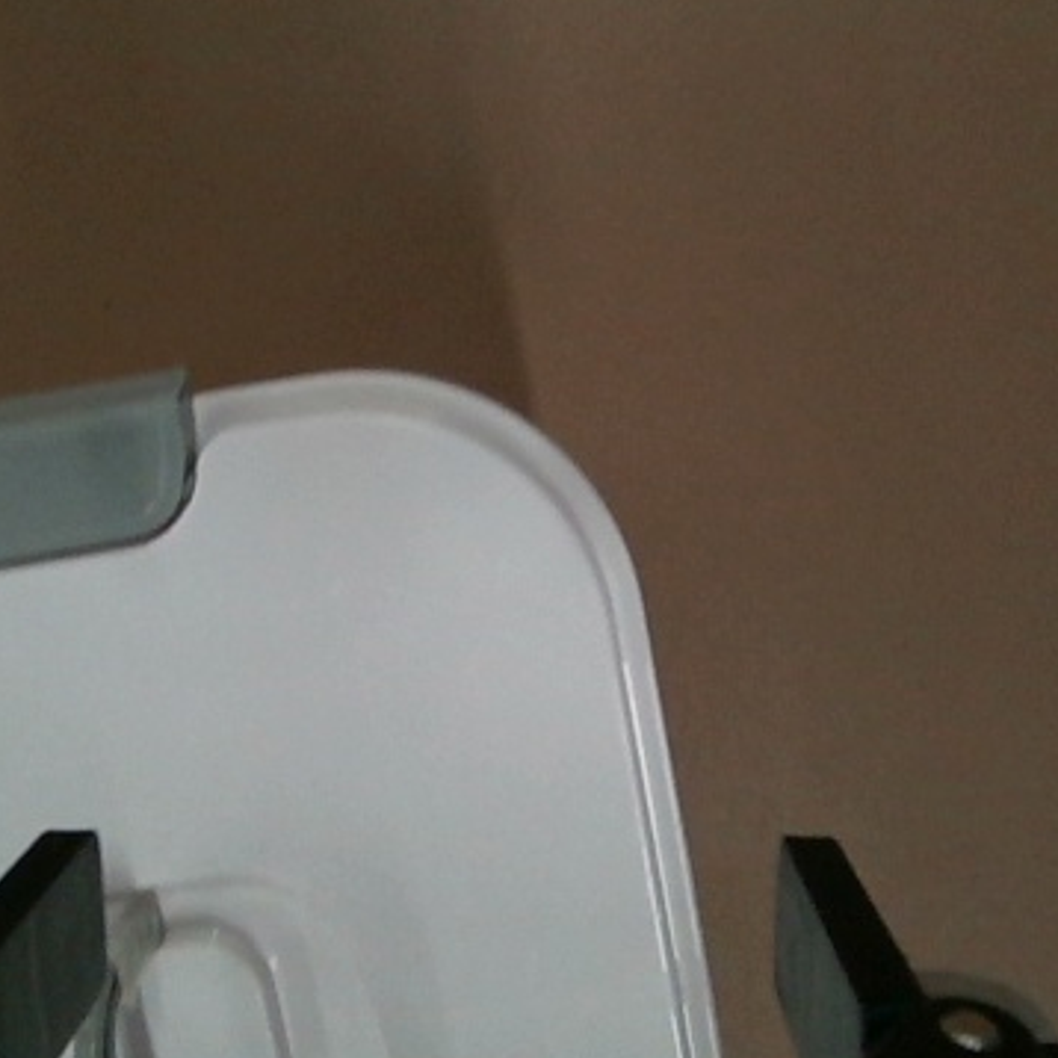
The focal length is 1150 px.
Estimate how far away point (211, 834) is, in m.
0.24
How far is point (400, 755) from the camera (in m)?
0.24
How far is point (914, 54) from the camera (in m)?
0.37
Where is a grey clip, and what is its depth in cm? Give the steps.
Position in the image: (36, 468)
Opposite edges: (25, 398), (55, 558)
Span in the image = sqrt((55 - 25)^2 + (558 - 398)^2) = 163 px
True span ≈ 3.3 cm
Distance from the camera = focal length * true span / span in the image = 1150 * 3.3 / 163 = 23.3 cm
